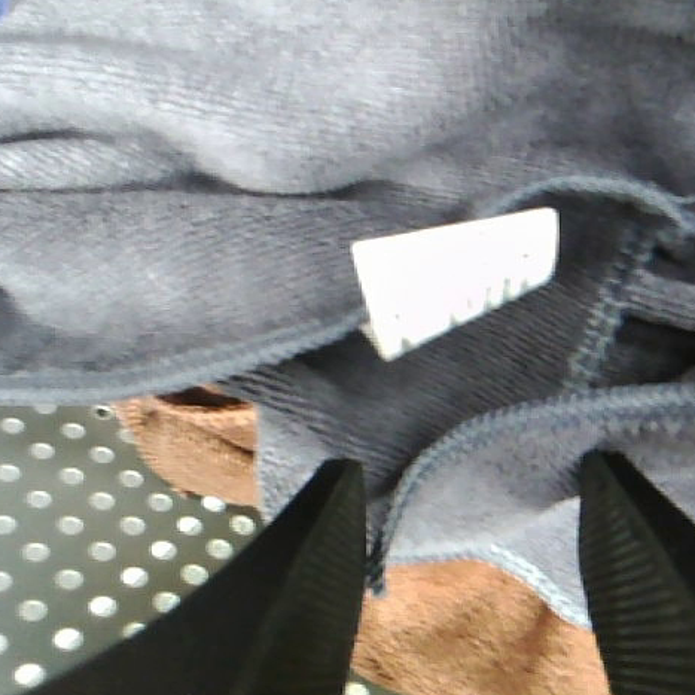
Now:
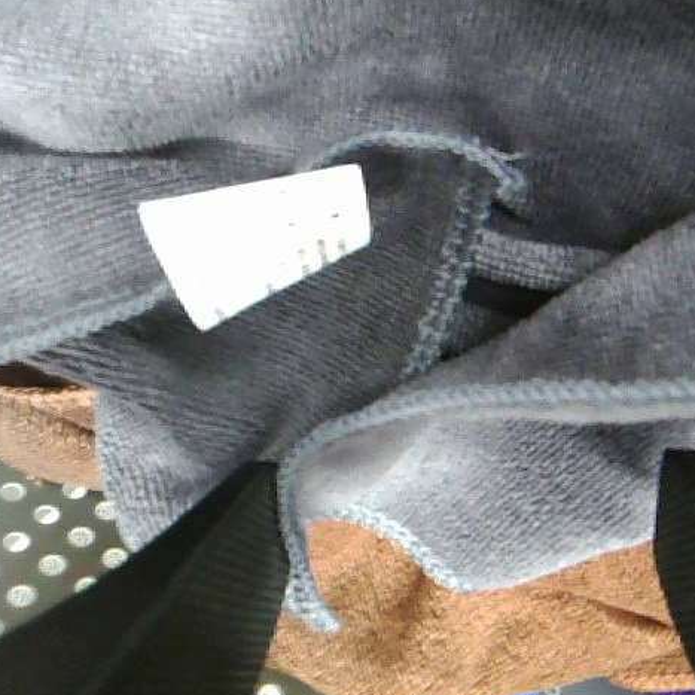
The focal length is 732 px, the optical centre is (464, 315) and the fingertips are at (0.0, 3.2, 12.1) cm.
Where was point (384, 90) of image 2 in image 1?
[551, 136]
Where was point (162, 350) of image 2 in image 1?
[330, 377]
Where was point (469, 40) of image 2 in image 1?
[640, 90]
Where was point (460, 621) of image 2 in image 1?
[587, 659]
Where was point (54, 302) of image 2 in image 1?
[248, 330]
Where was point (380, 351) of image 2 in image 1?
[529, 386]
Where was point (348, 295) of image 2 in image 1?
[501, 330]
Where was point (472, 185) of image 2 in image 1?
[639, 227]
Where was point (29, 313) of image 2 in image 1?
[224, 339]
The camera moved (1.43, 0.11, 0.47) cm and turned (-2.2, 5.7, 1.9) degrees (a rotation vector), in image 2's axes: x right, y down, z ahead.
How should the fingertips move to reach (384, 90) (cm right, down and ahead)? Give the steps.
In image 1: (551, 136)
Lens distortion: small
Corrected for the turn = (551, 136) rotated by (2.2, -5.7, -1.9) degrees = (472, 106)
Parallax in x = 472 − 384 = 88 px
Pixels from centre = 472 − 464 = 8 px
Depth = (focal length × move right − pixels from centre × move ahead) ÷ parallax = (732 × 1.43 − 8 × 0.47) ÷ 88 = (1046.76 − 3.76) ÷ 88 = 1043 ÷ 88 = 11.9 cm
Right of the camera = (x − centre x) × depth ÷ focal length = (384 − 464) × 11.9 ÷ 732 = -1.3 cm
Down from the camera = (y − centre y) × depth ÷ focal length = (90 − 315) × 11.9 ÷ 732 = -3.7 cm
From the fingertips = (right, down, depth) − fingertips = (-1.3, -3.7, 11.9) − (0.0, 3.2, 12.1) = (-1.3, -6.9, -0.2) cm
Between the fingers? no
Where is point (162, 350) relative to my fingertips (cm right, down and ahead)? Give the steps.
In image 1: (330, 377)
Lens distortion: small
Corrected for the turn = (330, 377) rotated by (2.2, -5.7, -1.9) degrees = (255, 356)
Parallax in x = 255 − 162 = 93 px
Pixels from centre = 255 − 464 = -209 px
Depth = (focal length × move right − pixels from centre × move ahead) ÷ parallax = (732 × 1.43 − (-209) × 0.47) ÷ 93 = (1046.76 − (-98.23)) ÷ 93 = 1144.99 ÷ 93 = 12.3 cm
Right of the camera = (x − centre x) × depth ÷ focal length = (162 − 464) × 12.3 ÷ 732 = -5.1 cm
Down from the camera = (y − centre y) × depth ÷ focal length = (350 − 315) × 12.3 ÷ 732 = 0.6 cm
From the fingertips = (right, down, depth) − fingertips = (-5.1, 0.6, 12.3) − (0.0, 3.2, 12.1) = (-5.1, -2.6, 0.2) cm
Between the fingers? no
